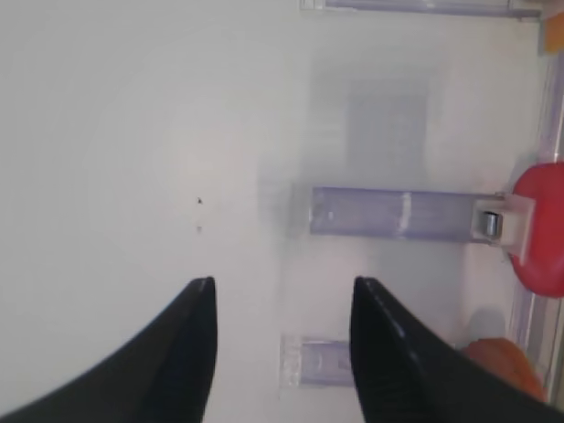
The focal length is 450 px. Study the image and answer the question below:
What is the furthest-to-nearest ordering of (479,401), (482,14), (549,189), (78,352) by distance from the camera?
(78,352) → (482,14) → (549,189) → (479,401)

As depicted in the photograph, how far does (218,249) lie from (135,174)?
7.8 cm

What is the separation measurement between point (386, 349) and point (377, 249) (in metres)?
0.233

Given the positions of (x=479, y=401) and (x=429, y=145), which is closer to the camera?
(x=479, y=401)

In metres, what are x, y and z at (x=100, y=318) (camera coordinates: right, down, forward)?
(-0.133, 0.078, 0.332)

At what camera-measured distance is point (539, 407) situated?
6.5cm

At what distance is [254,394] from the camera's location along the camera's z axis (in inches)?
13.40

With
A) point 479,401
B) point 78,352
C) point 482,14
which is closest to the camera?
point 479,401

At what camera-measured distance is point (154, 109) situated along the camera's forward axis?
0.992ft

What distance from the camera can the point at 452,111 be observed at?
297mm

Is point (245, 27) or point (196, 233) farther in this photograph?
point (196, 233)

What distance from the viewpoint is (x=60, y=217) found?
1.045 ft

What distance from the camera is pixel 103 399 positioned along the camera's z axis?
2.60 inches

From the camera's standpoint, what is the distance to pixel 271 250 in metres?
0.320

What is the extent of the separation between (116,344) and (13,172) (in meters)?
0.143

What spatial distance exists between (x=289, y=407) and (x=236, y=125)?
0.211 metres

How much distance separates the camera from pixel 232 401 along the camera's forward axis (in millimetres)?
342

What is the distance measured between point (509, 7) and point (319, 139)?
14.5 centimetres

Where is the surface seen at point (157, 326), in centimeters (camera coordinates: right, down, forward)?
(-2.5, 2.3, 9.0)

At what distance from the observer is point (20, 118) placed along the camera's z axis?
1.002 ft

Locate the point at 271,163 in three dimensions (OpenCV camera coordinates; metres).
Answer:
(-0.008, -0.034, 0.308)

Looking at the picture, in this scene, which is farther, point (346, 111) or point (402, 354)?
point (346, 111)

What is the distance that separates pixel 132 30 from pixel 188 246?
0.150 meters
